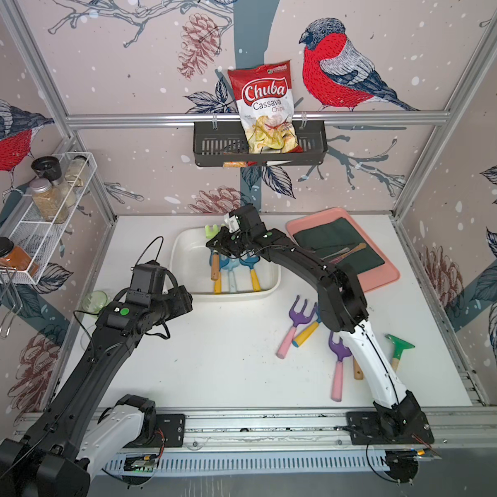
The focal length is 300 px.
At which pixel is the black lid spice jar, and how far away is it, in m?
(49, 167), 0.744 m
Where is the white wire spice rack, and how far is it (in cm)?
(51, 203), 73.5 cm
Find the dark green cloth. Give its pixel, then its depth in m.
(323, 240), 1.165 m
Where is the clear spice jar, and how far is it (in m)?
(77, 170), 0.865 m
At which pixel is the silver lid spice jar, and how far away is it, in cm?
(47, 198), 72.4 cm
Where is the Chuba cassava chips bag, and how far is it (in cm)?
(264, 92), 82.7 cm
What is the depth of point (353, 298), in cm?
65.0
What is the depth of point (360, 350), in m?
0.648
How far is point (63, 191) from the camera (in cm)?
79.2
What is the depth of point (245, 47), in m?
0.835
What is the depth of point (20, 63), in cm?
78.7
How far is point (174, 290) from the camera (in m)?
0.708
